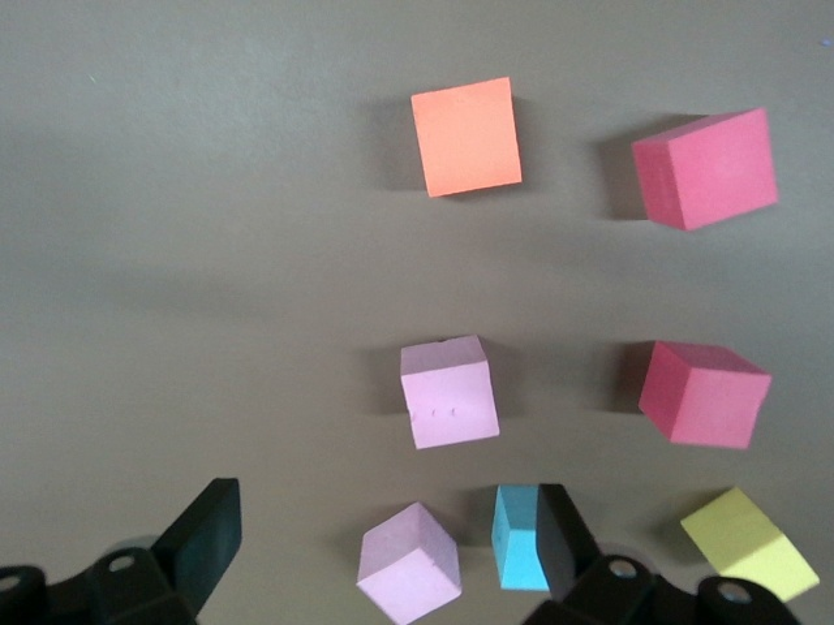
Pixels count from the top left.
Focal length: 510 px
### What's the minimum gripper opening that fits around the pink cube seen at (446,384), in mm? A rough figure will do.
60

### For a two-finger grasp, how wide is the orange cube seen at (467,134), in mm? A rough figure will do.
59

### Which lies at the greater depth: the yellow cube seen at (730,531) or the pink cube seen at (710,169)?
yellow cube

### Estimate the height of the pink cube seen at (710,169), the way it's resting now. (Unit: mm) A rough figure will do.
61

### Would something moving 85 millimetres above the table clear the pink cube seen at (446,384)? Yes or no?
Yes

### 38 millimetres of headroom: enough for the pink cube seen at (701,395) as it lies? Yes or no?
No

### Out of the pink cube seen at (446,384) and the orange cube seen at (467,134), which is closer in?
orange cube

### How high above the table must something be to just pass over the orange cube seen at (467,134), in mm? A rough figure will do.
60

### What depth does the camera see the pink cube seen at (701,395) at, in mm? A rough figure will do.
361

